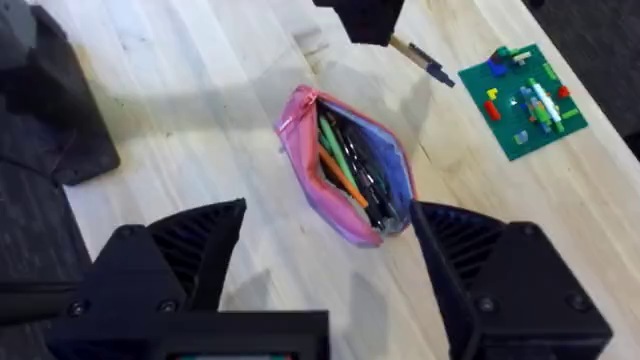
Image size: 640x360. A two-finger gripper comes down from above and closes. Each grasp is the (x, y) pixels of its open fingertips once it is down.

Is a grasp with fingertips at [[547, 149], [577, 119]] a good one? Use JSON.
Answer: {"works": false, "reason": "slips"}

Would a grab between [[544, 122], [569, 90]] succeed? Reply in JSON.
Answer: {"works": false, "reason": "finger_hits_object"}

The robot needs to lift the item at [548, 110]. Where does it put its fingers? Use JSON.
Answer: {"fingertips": [[529, 129], [554, 95]]}

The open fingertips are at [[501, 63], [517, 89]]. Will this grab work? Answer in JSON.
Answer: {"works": false, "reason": "finger_hits_object"}

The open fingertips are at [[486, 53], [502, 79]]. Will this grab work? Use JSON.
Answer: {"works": true}

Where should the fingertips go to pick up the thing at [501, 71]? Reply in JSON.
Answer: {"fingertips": [[485, 64], [514, 44]]}

